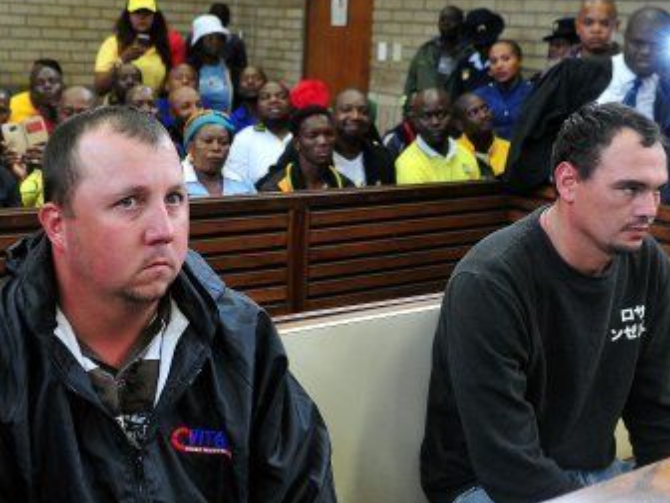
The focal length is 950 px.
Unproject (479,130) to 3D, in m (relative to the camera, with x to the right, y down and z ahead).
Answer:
(0.80, -0.67, 5.20)

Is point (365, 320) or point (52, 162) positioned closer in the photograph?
point (52, 162)

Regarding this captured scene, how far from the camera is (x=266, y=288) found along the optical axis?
3.80 m

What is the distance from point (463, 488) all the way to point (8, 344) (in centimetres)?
114

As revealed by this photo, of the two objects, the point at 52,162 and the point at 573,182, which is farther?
the point at 573,182

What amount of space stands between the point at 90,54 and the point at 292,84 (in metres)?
2.08

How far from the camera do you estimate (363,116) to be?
456cm

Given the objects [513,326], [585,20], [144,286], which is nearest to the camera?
[144,286]

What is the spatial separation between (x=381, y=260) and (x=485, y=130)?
1.42m

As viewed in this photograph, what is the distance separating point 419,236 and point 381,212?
268mm

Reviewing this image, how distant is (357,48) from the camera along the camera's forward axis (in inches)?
367

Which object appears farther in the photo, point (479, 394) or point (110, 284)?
point (479, 394)

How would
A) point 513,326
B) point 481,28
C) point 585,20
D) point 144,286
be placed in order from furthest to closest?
point 481,28
point 585,20
point 513,326
point 144,286

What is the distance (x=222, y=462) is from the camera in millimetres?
1569

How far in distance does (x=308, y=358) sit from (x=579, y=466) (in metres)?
0.66

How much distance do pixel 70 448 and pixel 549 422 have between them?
1110mm

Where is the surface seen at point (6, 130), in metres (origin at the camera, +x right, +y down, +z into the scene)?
(-1.72, -0.63, 4.97)

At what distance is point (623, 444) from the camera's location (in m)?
2.86

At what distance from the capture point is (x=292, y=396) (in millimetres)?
1673

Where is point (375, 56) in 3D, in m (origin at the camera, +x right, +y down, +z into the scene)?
(0.39, -1.86, 8.99)

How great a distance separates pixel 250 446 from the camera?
1609 mm

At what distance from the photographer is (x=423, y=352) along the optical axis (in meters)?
2.32

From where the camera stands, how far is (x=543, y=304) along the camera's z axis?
201cm
